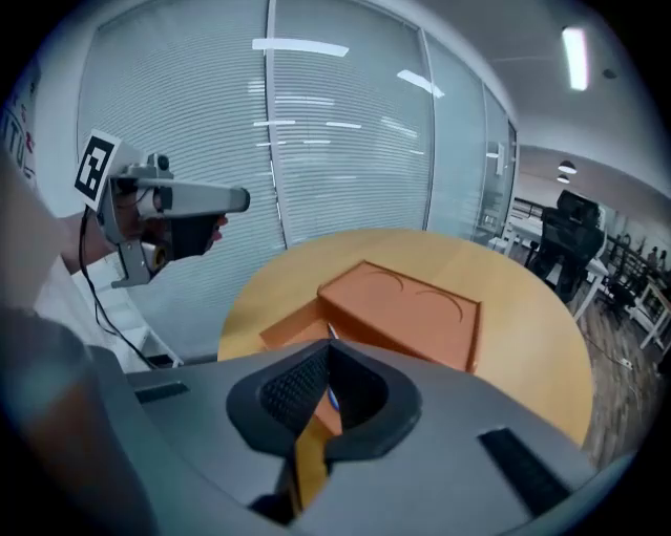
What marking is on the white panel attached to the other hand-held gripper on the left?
A black and white square marker
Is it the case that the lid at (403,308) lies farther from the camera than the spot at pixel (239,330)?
no
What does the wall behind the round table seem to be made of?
It seems to be made of glass panels set in metal frames.
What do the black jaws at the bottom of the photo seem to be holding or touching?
A thin, pen-like object
